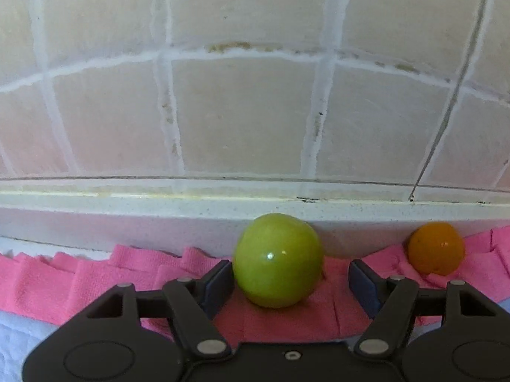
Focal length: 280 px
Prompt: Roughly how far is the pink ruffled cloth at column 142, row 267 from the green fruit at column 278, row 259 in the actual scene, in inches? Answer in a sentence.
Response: The direct distance between the pink ruffled cloth at column 142, row 267 and the green fruit at column 278, row 259 works out to 3.1 in.

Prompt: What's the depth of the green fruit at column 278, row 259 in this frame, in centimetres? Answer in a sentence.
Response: The green fruit at column 278, row 259 sits 12.4 cm from the camera.

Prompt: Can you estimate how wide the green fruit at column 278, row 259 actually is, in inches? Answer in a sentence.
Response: Width-wise, the green fruit at column 278, row 259 comes in at 1.8 in.

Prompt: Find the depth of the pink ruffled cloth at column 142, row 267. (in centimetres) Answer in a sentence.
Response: The depth of the pink ruffled cloth at column 142, row 267 is 13.6 cm.

